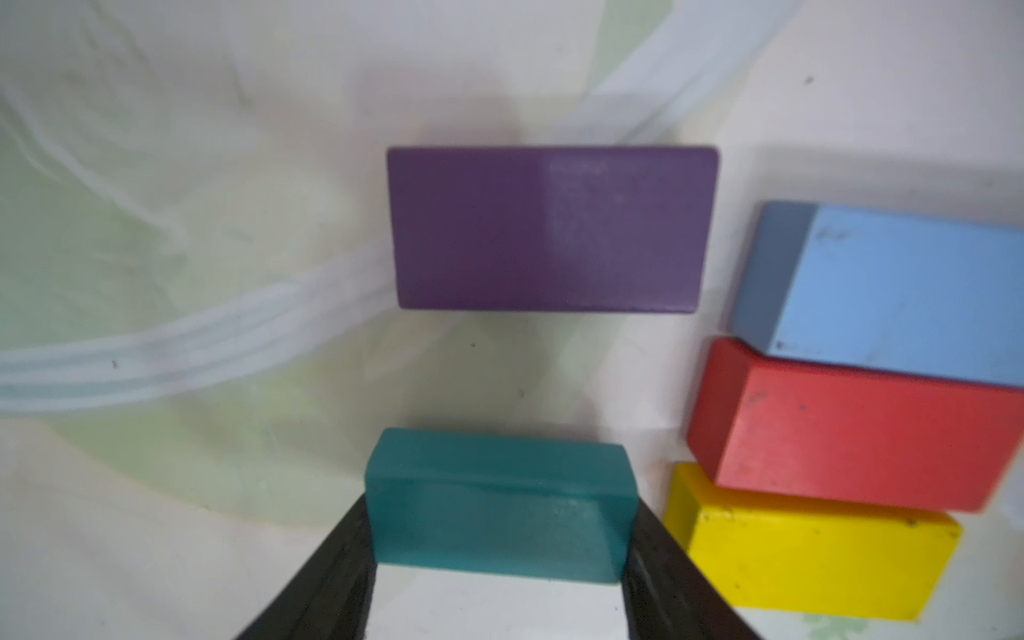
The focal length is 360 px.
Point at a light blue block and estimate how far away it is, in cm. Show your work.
Pixel: (872, 289)
Edge pixels: (875, 368), (894, 214)
Apparent size = sqrt((894 - 875)^2 + (368 - 214)^2) = 155 px
True size ≈ 2.9 cm
Depth = focal length * true size / apparent size = 360 * 2.9 / 155 = 6.7 cm
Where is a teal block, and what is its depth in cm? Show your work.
Pixel: (474, 503)
Edge pixels: (366, 493), (634, 515)
Apparent size = sqrt((634 - 366)^2 + (515 - 493)^2) = 269 px
True size ≈ 6.0 cm
Depth = focal length * true size / apparent size = 360 * 6.0 / 269 = 8.0 cm
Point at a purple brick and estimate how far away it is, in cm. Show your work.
Pixel: (524, 228)
Edge pixels: (393, 229), (708, 229)
Apparent size = 708 - 393 = 315 px
True size ≈ 6.0 cm
Depth = focal length * true size / apparent size = 360 * 6.0 / 315 = 6.9 cm
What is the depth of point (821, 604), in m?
0.09
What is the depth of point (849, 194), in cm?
7.7
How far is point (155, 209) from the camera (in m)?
0.09
